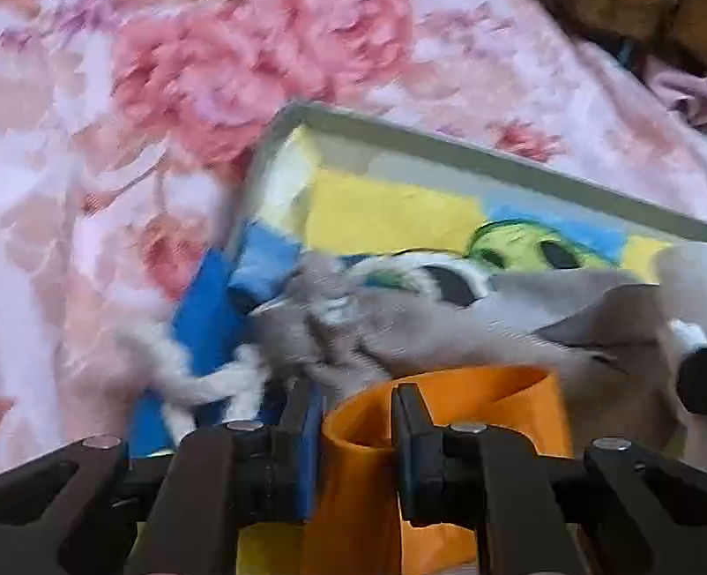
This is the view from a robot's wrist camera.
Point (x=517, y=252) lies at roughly 0.324m from the camera.
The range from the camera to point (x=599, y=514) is 0.085m.
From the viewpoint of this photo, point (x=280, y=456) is 0.105m away.
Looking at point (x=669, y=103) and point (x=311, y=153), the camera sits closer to point (x=311, y=153).
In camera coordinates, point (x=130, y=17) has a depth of 0.341m.
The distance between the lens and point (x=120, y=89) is 0.320m.
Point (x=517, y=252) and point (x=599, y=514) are 0.249m apart.
